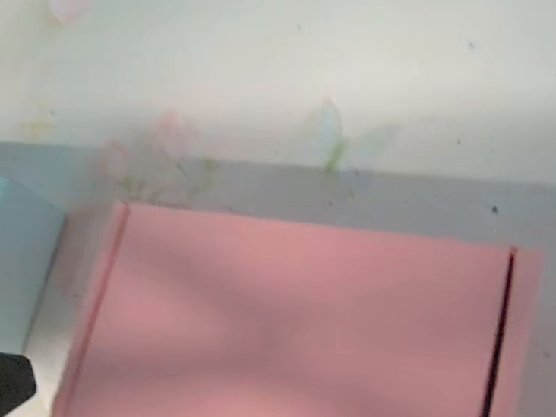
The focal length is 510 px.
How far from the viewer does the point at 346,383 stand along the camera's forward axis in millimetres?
149

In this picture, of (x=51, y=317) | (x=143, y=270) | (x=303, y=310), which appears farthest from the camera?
(x=51, y=317)

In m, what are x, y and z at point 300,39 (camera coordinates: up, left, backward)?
(0.072, -0.011, -0.267)

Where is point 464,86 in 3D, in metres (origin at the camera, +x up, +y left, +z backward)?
(0.044, -0.076, -0.221)

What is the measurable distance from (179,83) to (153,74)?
2.0cm

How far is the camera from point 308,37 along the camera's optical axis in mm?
265

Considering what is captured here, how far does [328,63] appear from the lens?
0.254 m

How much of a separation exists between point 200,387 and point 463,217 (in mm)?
115

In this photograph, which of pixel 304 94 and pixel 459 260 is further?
pixel 304 94

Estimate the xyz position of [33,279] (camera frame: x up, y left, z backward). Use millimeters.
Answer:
(-36, 127, -265)

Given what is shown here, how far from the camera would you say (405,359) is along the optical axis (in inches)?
5.71

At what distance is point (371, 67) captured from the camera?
9.60 inches

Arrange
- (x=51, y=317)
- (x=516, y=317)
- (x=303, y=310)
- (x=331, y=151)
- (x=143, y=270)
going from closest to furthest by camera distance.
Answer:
(x=516, y=317) < (x=303, y=310) < (x=143, y=270) < (x=331, y=151) < (x=51, y=317)

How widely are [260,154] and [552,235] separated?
127 mm

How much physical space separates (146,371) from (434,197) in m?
0.126

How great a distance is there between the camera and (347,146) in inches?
9.12

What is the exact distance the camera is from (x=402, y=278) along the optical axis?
15.6cm

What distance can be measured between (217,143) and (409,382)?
0.157m

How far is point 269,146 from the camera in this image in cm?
24.9

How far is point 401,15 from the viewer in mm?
248

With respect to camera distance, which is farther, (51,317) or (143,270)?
(51,317)

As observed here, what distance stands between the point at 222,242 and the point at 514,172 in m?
0.111
